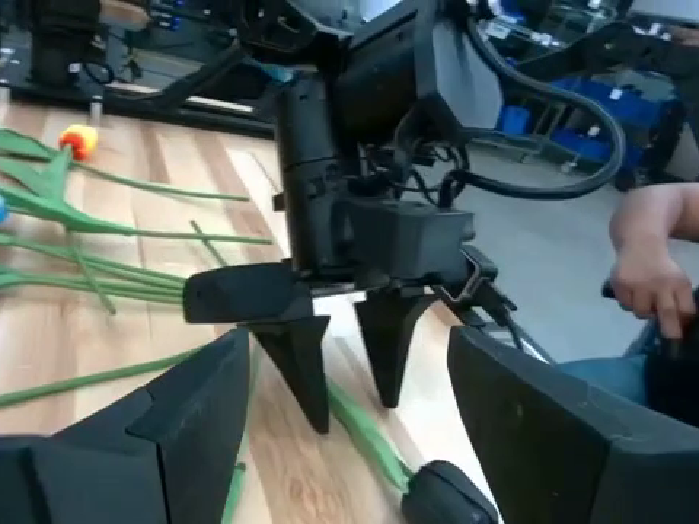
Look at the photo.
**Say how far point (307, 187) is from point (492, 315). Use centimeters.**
About 24.1 cm.

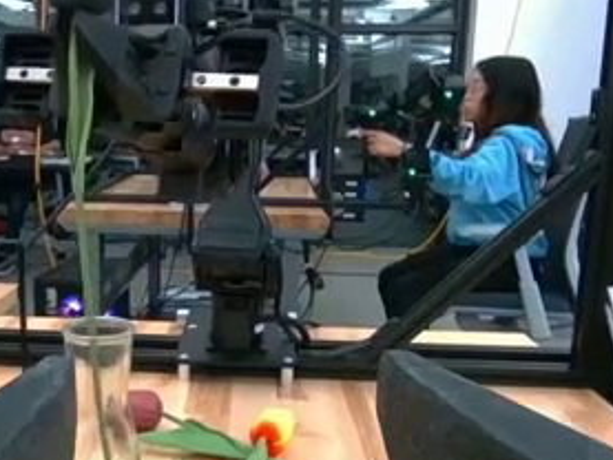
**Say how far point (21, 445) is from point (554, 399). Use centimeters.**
About 74.0 cm.

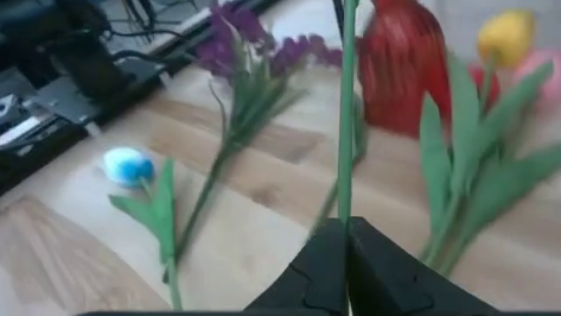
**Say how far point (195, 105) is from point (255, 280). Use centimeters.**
About 25.7 cm.

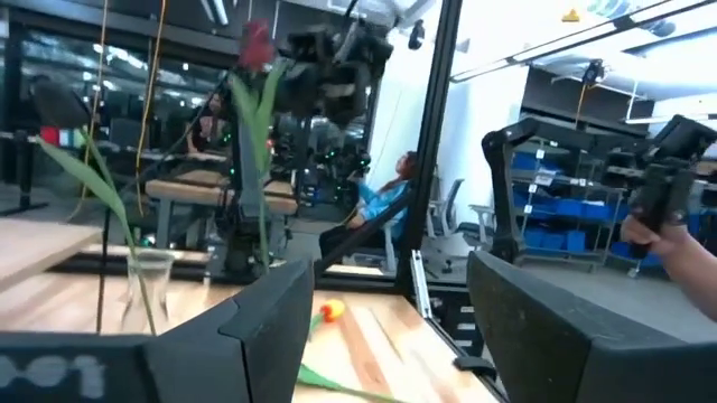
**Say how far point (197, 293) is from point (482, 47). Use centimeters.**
About 463.9 cm.

